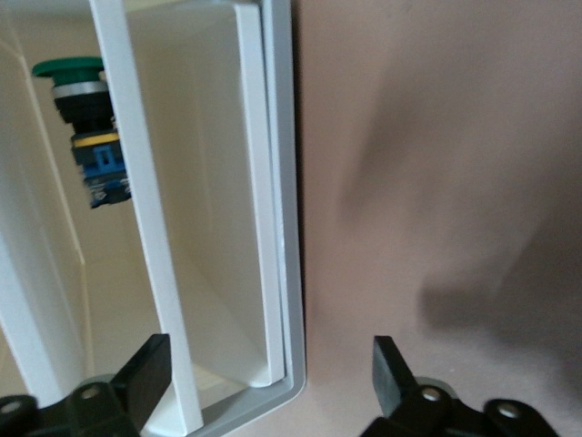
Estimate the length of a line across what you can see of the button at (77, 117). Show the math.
Actual size ≈ 7.6 cm
Edge pixels: (65, 57), (97, 206)
Size in the image = sqrt((97 - 65)^2 + (206 - 57)^2) = 152 px
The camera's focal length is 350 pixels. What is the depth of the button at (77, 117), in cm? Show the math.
Depth = focal length * actual size / size in the image = 350 * 7.6 / 152 = 17.5 cm
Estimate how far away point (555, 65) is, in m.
0.093
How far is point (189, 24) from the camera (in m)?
0.225
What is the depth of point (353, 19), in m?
0.152
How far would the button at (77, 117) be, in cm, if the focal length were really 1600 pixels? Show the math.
Depth = focal length * actual size / size in the image = 1600 * 7.6 / 152 = 80.0 cm
